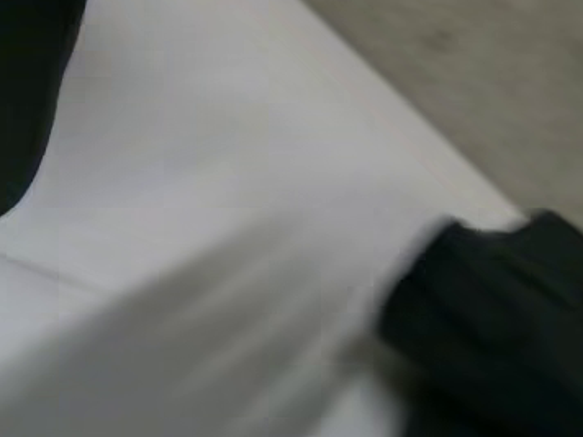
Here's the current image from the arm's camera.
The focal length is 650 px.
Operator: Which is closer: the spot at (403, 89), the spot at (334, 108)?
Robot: The spot at (334, 108).
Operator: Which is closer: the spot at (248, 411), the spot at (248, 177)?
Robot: The spot at (248, 411).
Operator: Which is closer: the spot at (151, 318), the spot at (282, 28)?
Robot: The spot at (151, 318).
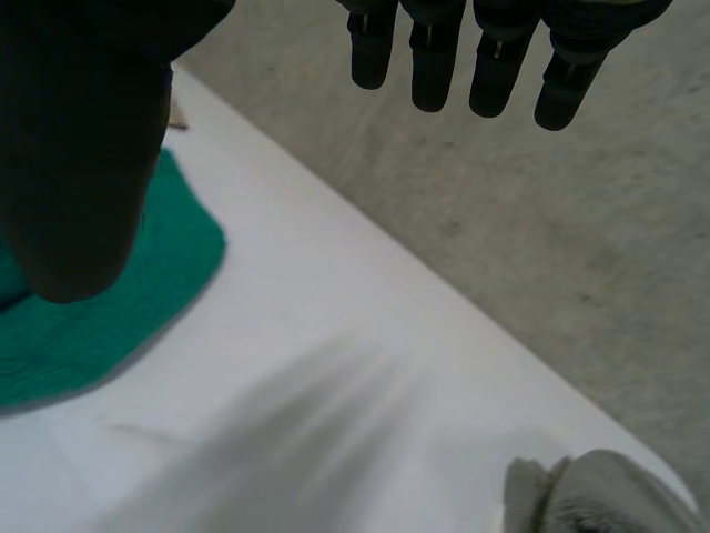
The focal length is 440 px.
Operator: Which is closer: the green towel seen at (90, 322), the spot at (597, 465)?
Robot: The green towel seen at (90, 322).
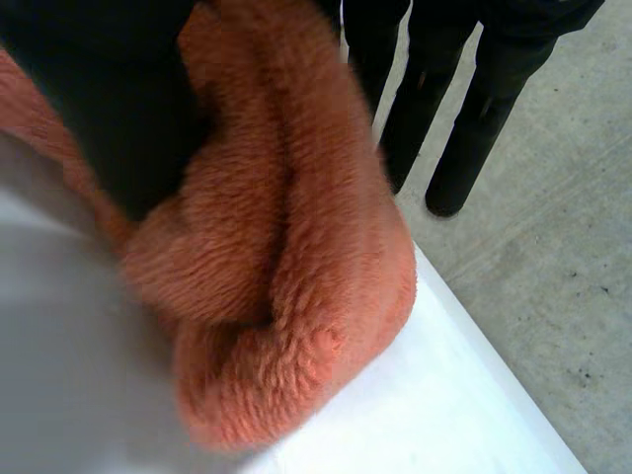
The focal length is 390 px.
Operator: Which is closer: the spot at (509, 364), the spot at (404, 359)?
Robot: The spot at (404, 359).
